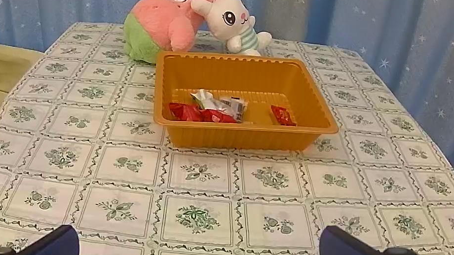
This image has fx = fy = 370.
Depth-wise, the pink plush at pixel (168, 21) or the table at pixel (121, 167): which comes first?
=> table
the orange tray, width
Give it in m. A rough figure will do. Digits only.
=> 0.27
Say which is nearer to the lens: the white rabbit plush at pixel (232, 19) or the orange tray.
=> orange tray
Tell me the distance between the pink plush at pixel (168, 21) and the snacks at pixel (210, 111). Give it in m. A rough figure will do. Digits only.
=> 0.25
